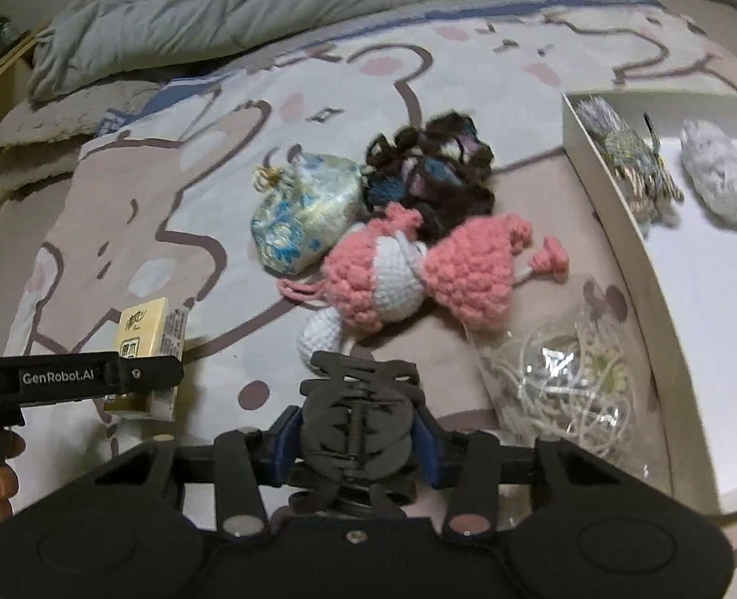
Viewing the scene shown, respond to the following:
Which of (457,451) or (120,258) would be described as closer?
(457,451)

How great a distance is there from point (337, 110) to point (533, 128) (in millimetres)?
183

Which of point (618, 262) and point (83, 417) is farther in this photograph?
point (83, 417)

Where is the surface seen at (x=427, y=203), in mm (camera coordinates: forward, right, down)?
(217, 34, -56)

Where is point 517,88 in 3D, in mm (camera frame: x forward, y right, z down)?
(303, 138, -197)

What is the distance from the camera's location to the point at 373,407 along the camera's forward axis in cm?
12.7

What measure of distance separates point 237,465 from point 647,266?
0.621ft

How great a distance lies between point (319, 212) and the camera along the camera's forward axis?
234 millimetres

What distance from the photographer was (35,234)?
482mm

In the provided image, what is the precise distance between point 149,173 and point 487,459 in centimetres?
49.2

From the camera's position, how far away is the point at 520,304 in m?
0.208

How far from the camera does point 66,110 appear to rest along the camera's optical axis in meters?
0.471

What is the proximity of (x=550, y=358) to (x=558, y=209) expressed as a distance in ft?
0.414

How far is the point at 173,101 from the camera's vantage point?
456 millimetres

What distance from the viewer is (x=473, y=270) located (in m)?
0.183

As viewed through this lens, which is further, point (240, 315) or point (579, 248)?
point (240, 315)

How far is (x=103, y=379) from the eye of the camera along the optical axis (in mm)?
139

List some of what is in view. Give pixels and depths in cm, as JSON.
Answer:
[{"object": "blue-and-gold brocade pouch", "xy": [305, 219], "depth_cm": 23.5}, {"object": "pink-and-white crochet doll", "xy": [404, 276], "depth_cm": 19.6}, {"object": "white box", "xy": [626, 239], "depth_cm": 17.5}]
